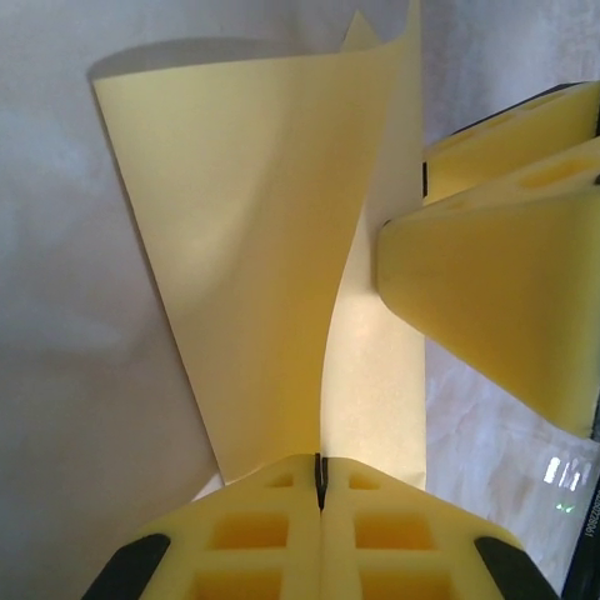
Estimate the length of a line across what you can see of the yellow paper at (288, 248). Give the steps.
Real size ~ 7.9 cm
Edge pixels: (255, 60), (321, 435)
Size in the image = sqrt((321 - 255)**2 + (435 - 60)**2) = 381 px
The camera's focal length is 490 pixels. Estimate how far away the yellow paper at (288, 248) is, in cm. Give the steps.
Depth = focal length * real size / size in the image = 490 * 7.9 / 381 = 10.2 cm
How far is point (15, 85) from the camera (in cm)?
6.5
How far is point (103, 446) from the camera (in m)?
0.080
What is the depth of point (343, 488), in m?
0.077
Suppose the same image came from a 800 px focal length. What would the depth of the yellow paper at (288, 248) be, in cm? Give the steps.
Depth = focal length * real size / size in the image = 800 * 7.9 / 381 = 16.6 cm
